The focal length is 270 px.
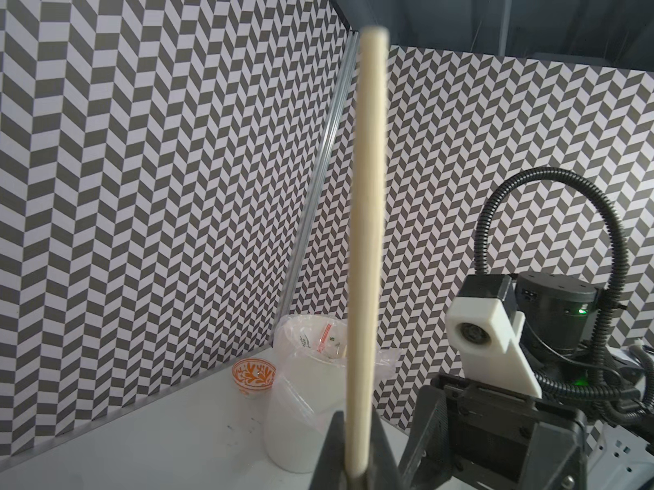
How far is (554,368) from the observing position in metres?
0.210

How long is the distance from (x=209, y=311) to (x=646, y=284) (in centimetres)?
94.5

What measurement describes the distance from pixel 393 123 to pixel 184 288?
0.645m

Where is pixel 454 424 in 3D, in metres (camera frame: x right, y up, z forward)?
(0.098, -0.129, 0.197)

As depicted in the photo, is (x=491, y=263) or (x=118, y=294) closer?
(x=118, y=294)

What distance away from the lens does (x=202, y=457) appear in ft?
1.622

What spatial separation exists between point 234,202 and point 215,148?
0.385ft

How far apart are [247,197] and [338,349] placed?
39.2 centimetres

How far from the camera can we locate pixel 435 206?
0.704 meters

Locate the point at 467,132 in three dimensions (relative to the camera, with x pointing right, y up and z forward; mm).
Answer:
(348, 257, 674)

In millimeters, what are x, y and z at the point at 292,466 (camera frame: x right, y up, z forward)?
(-63, -386, 486)

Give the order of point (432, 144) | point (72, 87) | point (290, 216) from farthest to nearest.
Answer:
point (290, 216), point (432, 144), point (72, 87)

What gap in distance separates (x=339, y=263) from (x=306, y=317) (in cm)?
26.1

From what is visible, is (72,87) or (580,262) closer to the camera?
(72,87)

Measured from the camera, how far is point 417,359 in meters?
0.716

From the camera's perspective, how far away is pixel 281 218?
0.785 meters

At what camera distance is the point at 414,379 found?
2.355 feet

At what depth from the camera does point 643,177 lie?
0.526m

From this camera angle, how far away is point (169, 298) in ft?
1.878

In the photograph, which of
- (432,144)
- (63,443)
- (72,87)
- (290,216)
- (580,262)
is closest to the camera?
(72,87)

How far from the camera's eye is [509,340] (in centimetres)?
15.9

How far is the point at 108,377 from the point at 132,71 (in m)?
0.486

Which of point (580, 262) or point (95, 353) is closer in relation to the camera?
point (95, 353)
